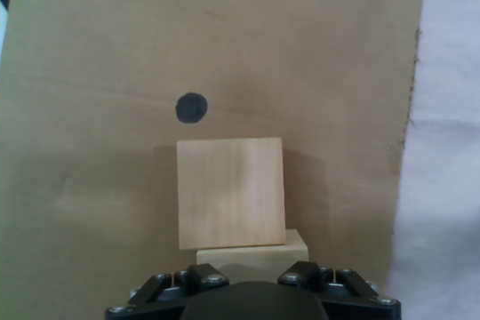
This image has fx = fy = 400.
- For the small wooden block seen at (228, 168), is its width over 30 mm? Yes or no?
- yes
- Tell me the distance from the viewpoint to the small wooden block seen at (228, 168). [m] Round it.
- 0.19 m
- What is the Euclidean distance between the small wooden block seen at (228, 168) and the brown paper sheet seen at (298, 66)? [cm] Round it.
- 13 cm
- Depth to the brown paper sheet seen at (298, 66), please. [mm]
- 290 mm
